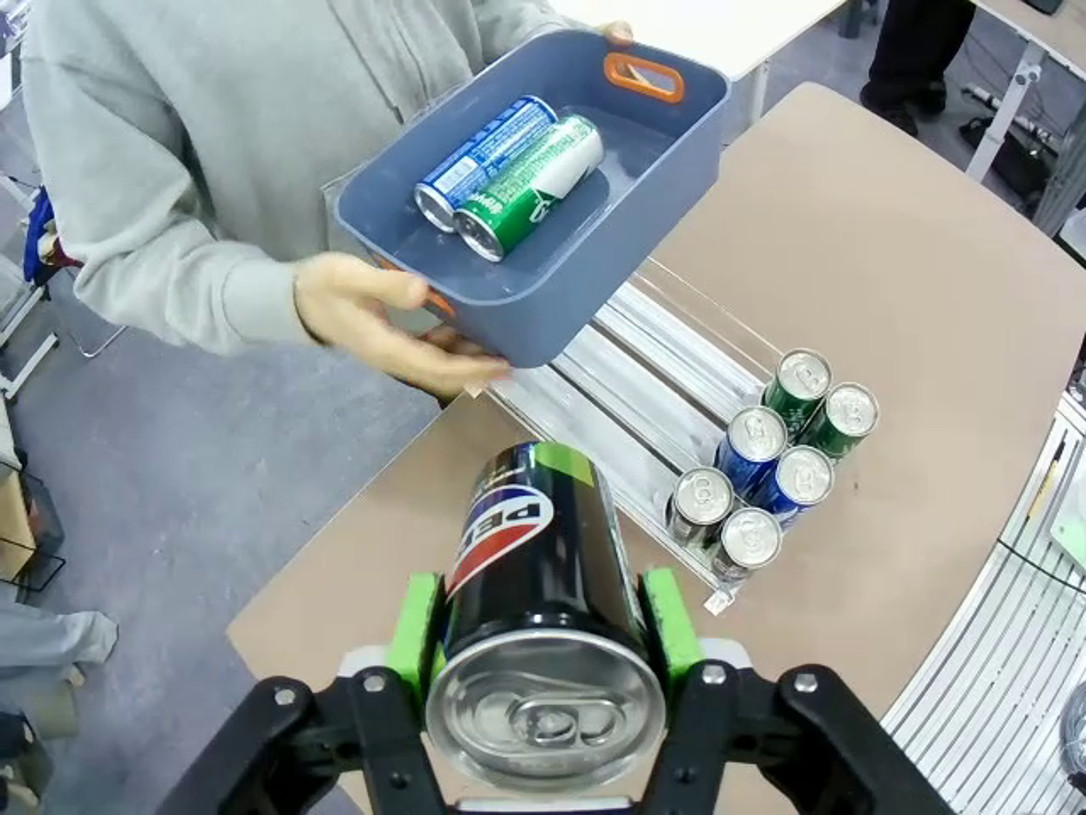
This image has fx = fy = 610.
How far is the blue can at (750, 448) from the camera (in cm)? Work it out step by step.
Physical size ~ 4.7 cm
Endpoints: (727, 432), (772, 464)
Size in pixels = sqrt((772 - 727)**2 + (464 - 432)**2) = 55 px
Distance = focal length * physical size / size in pixels = 610 * 4.7 / 55 = 52.1 cm
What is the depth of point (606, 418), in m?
0.672
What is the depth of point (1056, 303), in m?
0.656
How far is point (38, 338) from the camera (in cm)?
207.4
